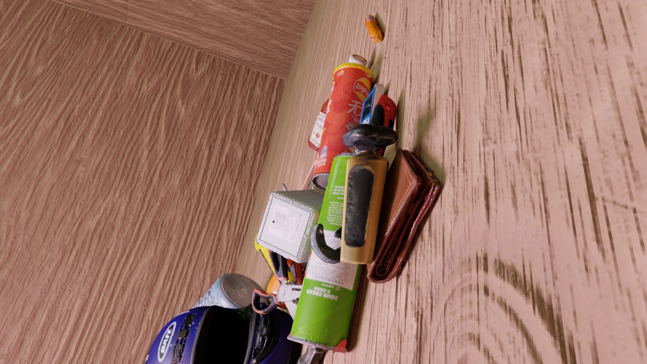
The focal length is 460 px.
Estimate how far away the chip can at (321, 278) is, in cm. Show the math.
Opposite edges: (352, 154), (304, 343)
Physical size across the view ~ 24.3 cm
Apparent size = sqrt((352 - 304)**2 + (343 - 154)**2) = 195 px
Distance = focal length * physical size / apparent size = 460 * 24.3 / 195 = 57.3 cm
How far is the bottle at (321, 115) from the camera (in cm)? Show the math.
Opposite edges: (361, 55), (308, 146)
Physical size across the view ~ 20.4 cm
Apparent size = sqrt((361 - 308)**2 + (146 - 55)**2) = 105 px
Distance = focal length * physical size / apparent size = 460 * 20.4 / 105 = 89.4 cm
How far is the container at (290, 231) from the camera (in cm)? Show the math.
Opposite edges: (311, 189), (293, 261)
Physical size across the view ~ 10.5 cm
Apparent size = sqrt((311 - 293)**2 + (261 - 189)**2) = 74 px
Distance = focal length * physical size / apparent size = 460 * 10.5 / 74 = 65.3 cm
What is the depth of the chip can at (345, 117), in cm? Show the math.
Opposite edges: (351, 62), (324, 191)
Physical size across the view ~ 21.7 cm
Apparent size = sqrt((351 - 324)**2 + (191 - 62)**2) = 132 px
Distance = focal length * physical size / apparent size = 460 * 21.7 / 132 = 75.6 cm
